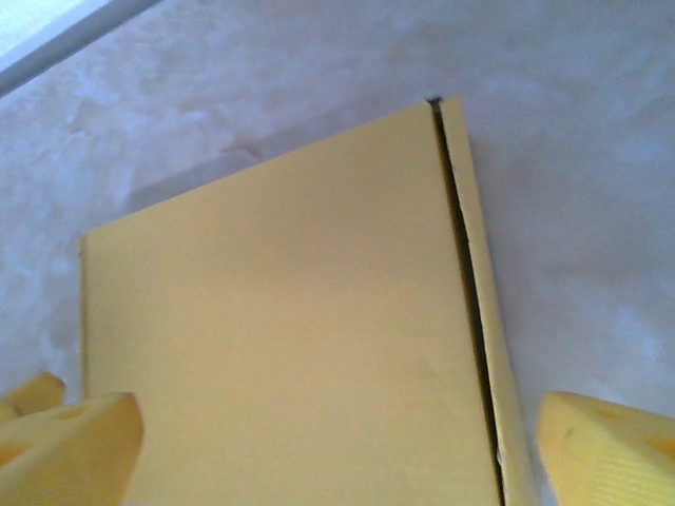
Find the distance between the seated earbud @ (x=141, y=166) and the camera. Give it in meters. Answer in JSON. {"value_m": null}
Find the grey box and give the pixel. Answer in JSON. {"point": null}
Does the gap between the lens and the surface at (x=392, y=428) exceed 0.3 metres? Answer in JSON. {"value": false}
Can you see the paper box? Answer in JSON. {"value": true}
